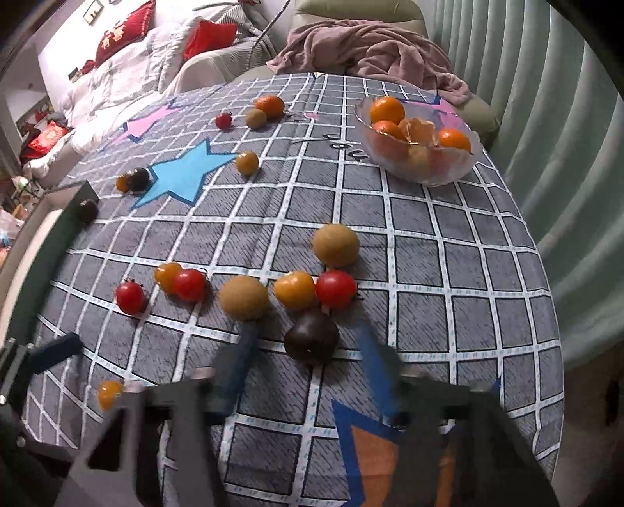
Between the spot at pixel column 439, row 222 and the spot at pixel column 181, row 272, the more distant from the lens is the spot at pixel column 439, row 222.
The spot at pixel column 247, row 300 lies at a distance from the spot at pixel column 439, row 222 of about 15.3 cm.
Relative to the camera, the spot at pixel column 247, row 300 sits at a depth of 11.8 cm.
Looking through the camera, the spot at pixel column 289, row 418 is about 10.2 cm away.
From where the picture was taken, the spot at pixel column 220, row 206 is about 18.3 cm away.
